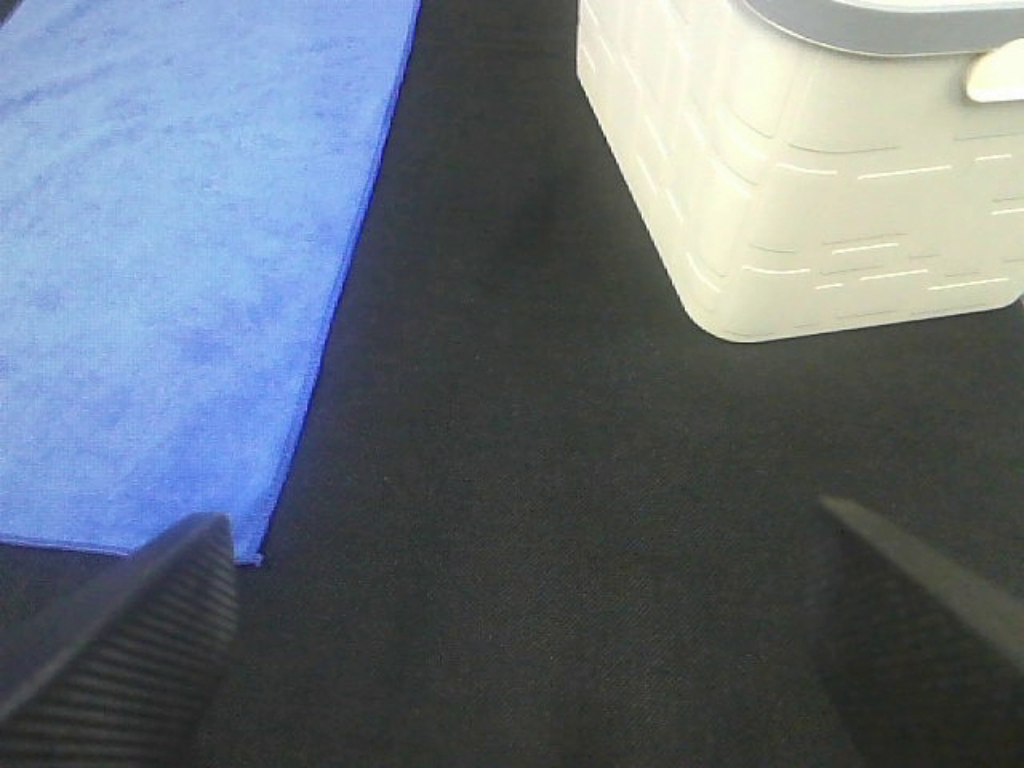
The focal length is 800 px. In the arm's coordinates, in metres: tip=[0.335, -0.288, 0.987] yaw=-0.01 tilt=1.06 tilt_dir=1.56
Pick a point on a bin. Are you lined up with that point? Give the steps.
Bin: pixel (800, 178)
Going straight down, the gripper lands: below the picture
Offset right in the picture ≈ 0.132 m
Offset up in the picture ≈ 0.231 m
Picture right, in the arm's axes = (cos(yaw), sin(yaw)) = (cos(-0.01), sin(-0.01)) = (1.000, -0.010)
Picture up, in the arm's axes = (-sin(yaw), cos(yaw)) = (0.010, 1.000)
Move = offset right × picture right + offset up × picture up = 0.132 × (1.000, -0.010) + 0.231 × (0.010, 1.000) = (0.134, 0.230) m
New position = tip + move = (0.335, -0.288) + (0.134, 0.230) = (0.469, -0.058) m
Length of the move = √(0.134² + 0.230²) = 0.266 m
Lined up (within 0.02 m)? 0.266 ≥ 0.02, so no
